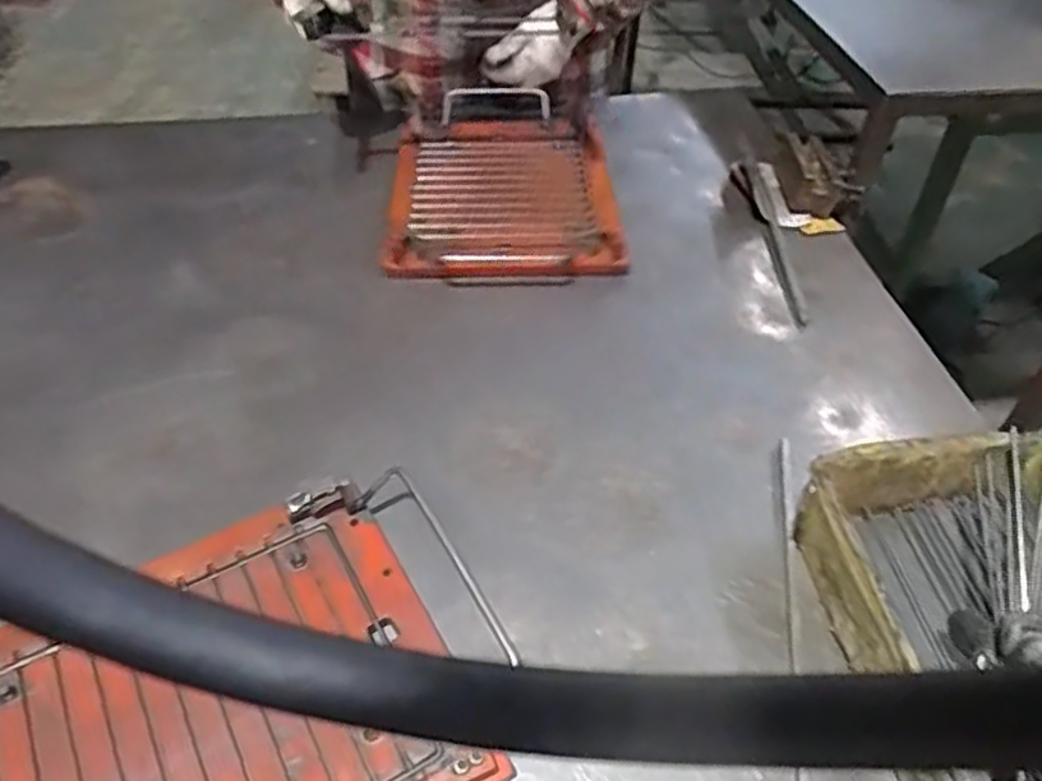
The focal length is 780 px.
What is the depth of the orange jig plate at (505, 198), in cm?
84.8
